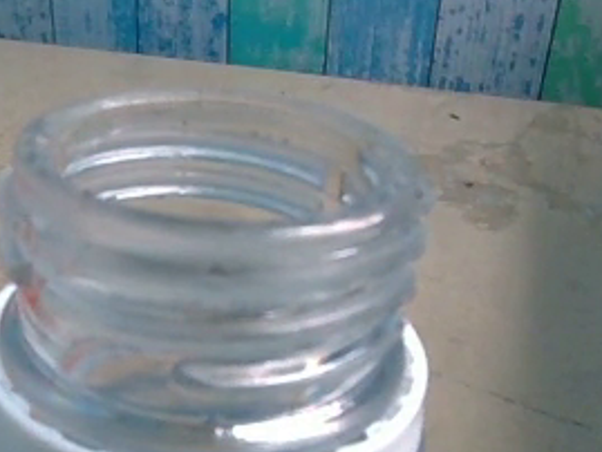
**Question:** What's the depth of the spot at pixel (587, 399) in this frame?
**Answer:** 31.0 centimetres

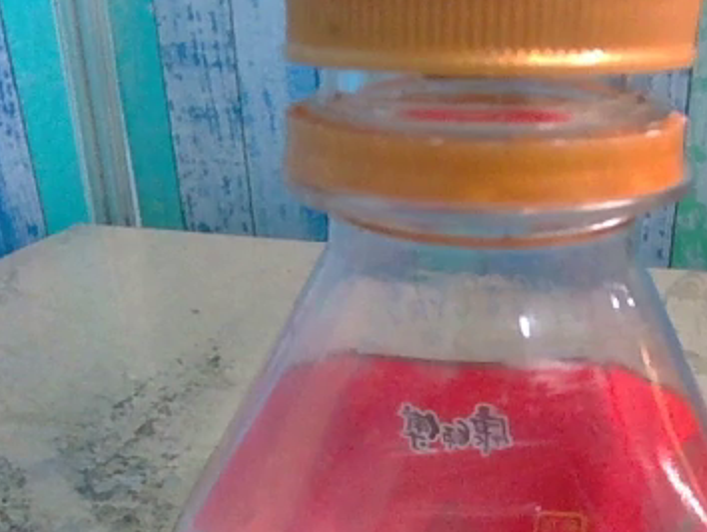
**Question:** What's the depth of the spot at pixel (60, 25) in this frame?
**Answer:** 77.1 centimetres

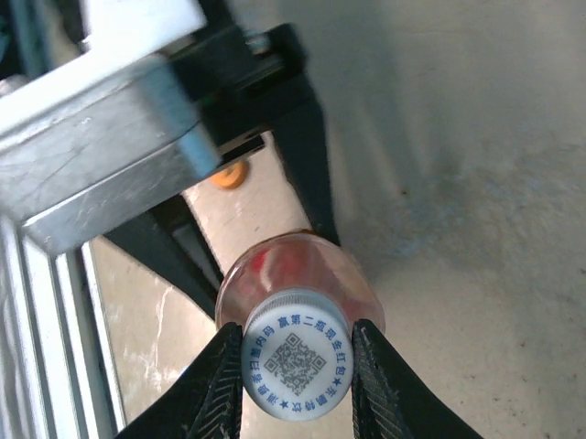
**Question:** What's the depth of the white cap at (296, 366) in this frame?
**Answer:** 8.8 centimetres

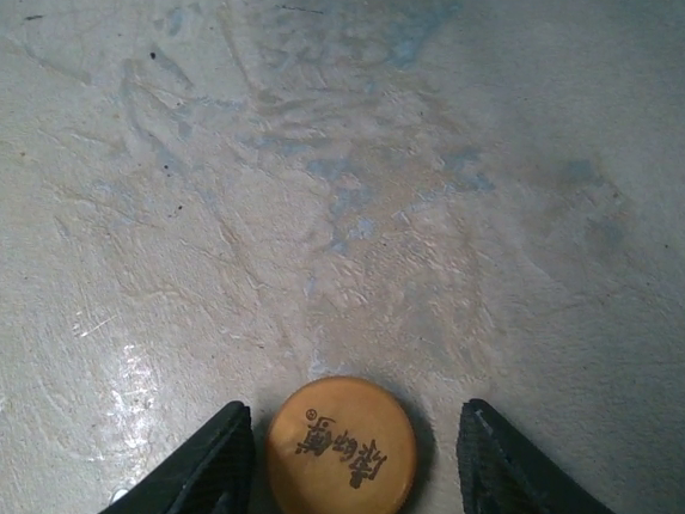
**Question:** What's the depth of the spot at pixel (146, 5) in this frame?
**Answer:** 15.8 centimetres

